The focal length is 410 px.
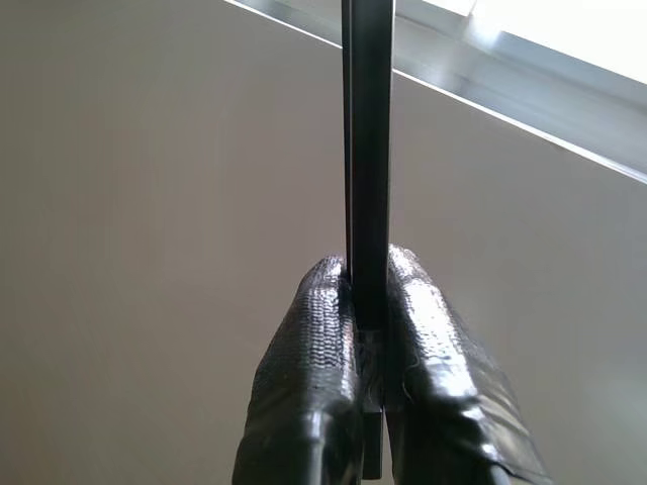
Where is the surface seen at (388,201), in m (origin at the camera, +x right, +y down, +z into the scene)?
(0.012, -0.006, 0.076)

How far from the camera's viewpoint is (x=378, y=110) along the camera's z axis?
0.073m

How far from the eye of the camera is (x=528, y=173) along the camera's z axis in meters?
0.229

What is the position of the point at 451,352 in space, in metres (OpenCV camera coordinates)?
(0.019, 0.018, 0.062)

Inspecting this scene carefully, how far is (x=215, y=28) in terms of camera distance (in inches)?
11.36

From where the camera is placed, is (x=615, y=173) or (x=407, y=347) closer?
(x=407, y=347)

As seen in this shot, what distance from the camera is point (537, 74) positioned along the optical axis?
0.288 metres

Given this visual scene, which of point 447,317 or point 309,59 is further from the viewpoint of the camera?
point 309,59

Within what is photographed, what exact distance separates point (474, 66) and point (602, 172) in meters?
0.128

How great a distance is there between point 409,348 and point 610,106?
297mm

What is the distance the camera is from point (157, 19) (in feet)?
1.004

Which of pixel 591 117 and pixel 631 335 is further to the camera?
pixel 591 117

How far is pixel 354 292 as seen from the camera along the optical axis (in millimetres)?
79

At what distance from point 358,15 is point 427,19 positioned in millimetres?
277

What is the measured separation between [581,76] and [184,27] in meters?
0.283

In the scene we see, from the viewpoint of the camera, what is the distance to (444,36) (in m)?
0.303

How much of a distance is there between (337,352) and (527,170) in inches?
8.19

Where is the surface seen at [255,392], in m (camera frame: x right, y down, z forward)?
(-0.011, 0.024, 0.063)

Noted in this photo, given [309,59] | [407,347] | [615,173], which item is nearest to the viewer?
[407,347]

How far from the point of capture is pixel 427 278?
0.269 ft

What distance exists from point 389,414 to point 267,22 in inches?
10.66

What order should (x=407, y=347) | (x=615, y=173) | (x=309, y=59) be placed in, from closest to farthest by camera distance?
(x=407, y=347) → (x=615, y=173) → (x=309, y=59)

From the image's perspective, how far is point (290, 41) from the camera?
0.883ft
